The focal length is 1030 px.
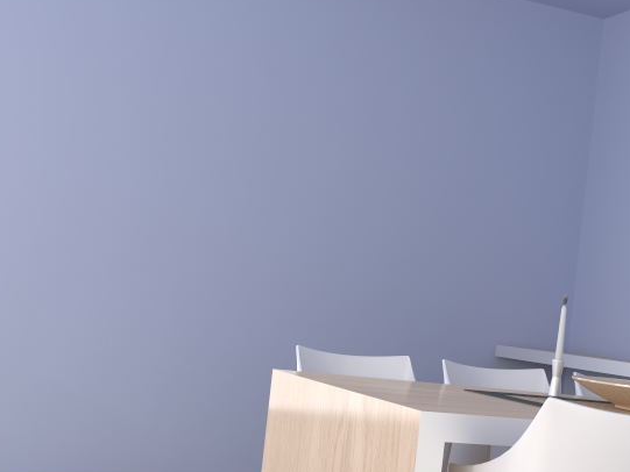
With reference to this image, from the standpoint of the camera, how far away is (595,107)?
228 inches

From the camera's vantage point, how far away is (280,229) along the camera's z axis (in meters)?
5.09

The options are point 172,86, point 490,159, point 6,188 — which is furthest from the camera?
point 490,159

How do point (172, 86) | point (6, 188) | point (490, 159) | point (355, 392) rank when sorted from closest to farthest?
point (355, 392)
point (6, 188)
point (172, 86)
point (490, 159)

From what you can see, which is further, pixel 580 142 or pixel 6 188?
pixel 580 142

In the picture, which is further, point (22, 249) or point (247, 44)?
point (247, 44)

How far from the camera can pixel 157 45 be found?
16.1ft

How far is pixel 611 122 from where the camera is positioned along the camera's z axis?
5.65 metres

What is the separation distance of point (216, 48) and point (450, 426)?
3063mm

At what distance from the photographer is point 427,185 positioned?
5407mm

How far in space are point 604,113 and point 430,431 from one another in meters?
3.79

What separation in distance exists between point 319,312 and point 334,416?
2.40 m

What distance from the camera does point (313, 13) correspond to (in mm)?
5194

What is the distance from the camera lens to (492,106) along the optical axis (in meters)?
5.56

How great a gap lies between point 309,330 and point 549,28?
83.9 inches

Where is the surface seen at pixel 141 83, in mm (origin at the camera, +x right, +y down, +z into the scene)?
(-811, -713, 4858)

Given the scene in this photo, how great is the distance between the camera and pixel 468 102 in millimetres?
5511

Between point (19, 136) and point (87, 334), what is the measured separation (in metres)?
0.95

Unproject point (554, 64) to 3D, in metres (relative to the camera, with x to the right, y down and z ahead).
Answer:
(1.30, -0.93, 5.71)

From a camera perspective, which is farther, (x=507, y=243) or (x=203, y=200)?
(x=507, y=243)

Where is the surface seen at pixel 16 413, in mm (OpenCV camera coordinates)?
(-1348, 802, 4599)

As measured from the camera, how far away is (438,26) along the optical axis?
17.9ft

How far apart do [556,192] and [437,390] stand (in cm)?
283
